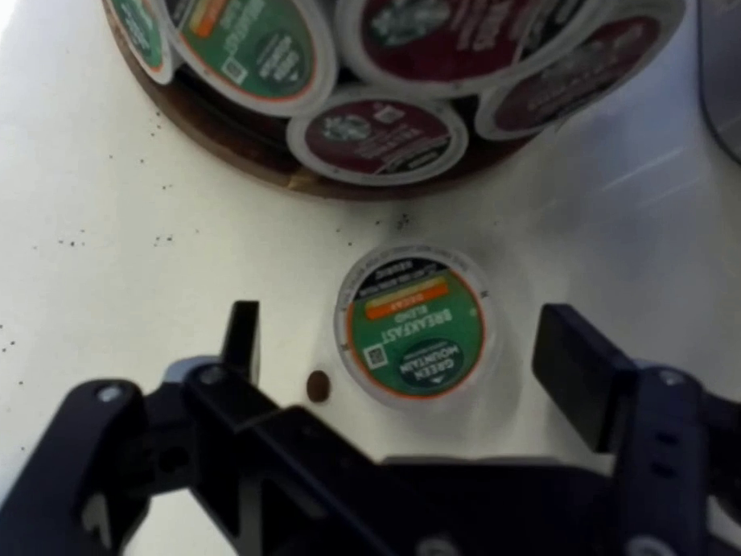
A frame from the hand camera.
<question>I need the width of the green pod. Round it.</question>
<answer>about 0.04 meters</answer>
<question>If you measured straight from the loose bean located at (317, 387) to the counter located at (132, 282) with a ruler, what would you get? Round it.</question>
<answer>about 0.07 meters</answer>
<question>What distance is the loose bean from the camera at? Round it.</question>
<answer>about 0.20 meters</answer>
